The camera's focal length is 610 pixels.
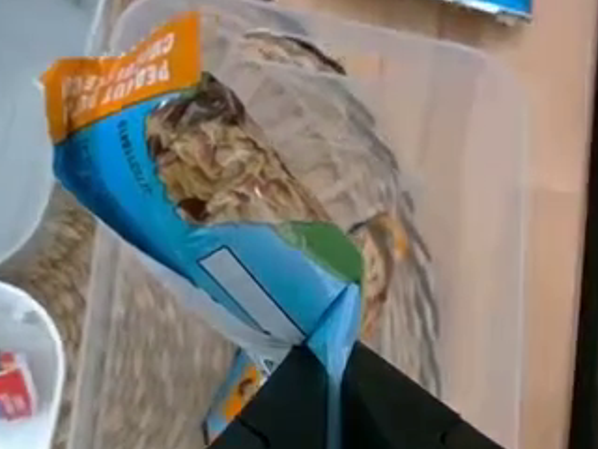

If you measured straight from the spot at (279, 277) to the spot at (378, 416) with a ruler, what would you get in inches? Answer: 1.2
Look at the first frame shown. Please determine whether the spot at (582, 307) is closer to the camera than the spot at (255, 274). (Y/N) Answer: N
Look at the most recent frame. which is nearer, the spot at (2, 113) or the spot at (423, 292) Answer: spot at (2, 113)
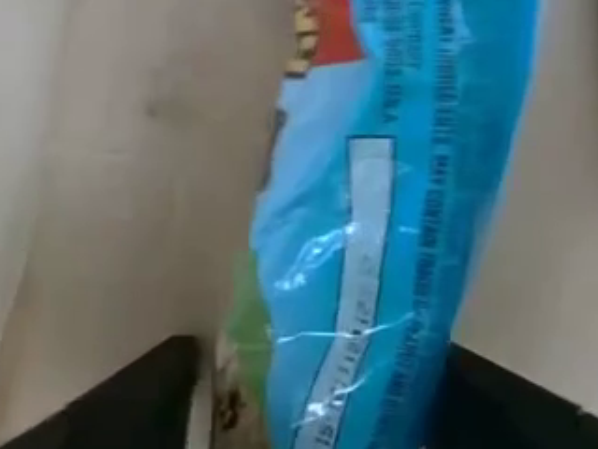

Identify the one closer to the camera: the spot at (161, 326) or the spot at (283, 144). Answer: spot at (283, 144)
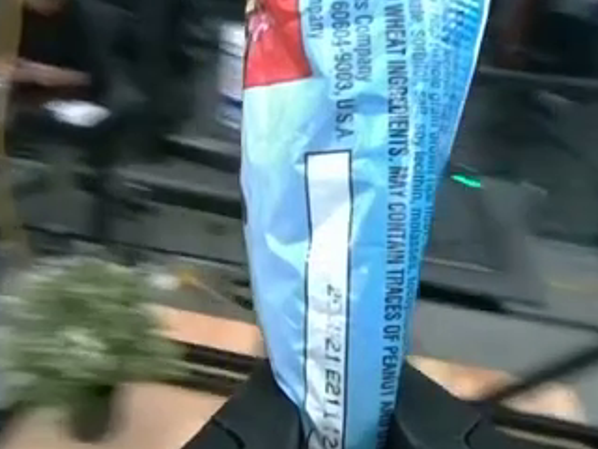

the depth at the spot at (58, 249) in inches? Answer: 116.5
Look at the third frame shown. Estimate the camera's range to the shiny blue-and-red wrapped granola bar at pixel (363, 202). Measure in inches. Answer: 3.0
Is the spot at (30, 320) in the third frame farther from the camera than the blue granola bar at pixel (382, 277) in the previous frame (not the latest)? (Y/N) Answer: Y
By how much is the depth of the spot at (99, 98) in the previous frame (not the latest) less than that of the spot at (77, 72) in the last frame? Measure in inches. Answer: 93.9
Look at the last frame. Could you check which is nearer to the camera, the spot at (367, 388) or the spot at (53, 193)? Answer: spot at (367, 388)
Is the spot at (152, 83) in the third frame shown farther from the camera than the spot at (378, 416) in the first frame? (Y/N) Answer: Y
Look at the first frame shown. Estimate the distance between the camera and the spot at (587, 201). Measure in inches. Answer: 13.2
